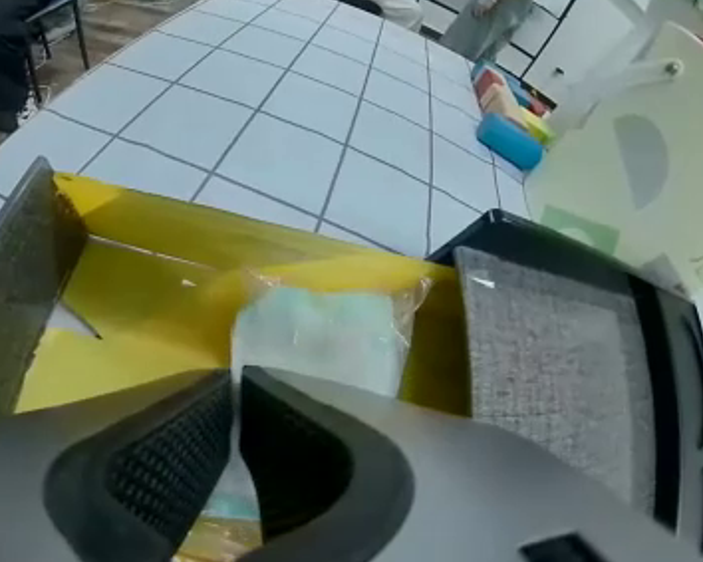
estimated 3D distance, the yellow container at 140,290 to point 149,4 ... 2585 mm.
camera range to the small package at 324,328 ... 137 mm.
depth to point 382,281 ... 127 mm.
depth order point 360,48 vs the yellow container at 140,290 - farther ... Point 360,48.
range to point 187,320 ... 113 mm.
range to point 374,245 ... 175 mm.
